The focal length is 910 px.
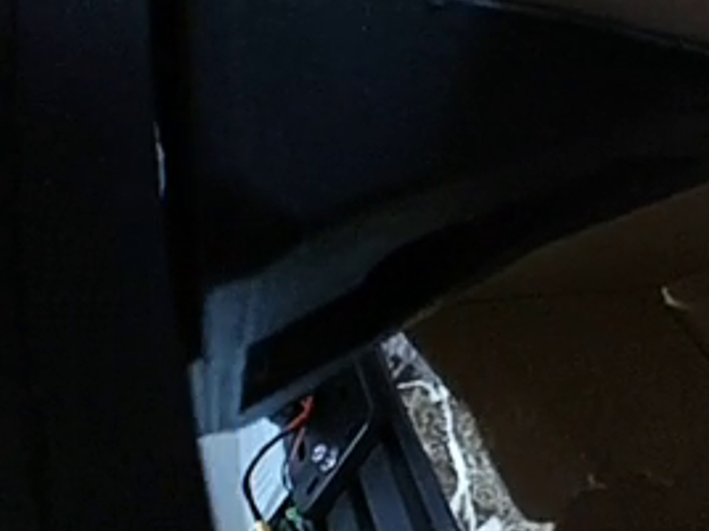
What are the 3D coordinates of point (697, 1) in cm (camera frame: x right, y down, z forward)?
(3.1, -2.5, 7.8)

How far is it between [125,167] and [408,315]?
0.197ft

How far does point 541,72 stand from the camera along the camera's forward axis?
7.0cm

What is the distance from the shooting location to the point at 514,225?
103 millimetres

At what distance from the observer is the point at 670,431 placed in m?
0.191

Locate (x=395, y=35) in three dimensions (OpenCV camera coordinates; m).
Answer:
(0.003, -0.016, 0.064)

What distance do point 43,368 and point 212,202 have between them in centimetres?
1.4

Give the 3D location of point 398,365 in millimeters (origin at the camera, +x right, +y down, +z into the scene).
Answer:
(21, 49, 440)

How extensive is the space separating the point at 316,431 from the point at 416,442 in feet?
0.308

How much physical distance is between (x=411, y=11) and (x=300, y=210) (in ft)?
0.065

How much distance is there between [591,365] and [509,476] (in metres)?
0.036

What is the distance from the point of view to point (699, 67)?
3.21 inches

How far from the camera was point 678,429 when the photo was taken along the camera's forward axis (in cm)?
19.3

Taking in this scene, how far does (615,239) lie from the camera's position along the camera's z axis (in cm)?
15.7

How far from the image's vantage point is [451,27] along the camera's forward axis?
0.219ft

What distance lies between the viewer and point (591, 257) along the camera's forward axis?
0.164 metres

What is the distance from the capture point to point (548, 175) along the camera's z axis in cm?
7.3
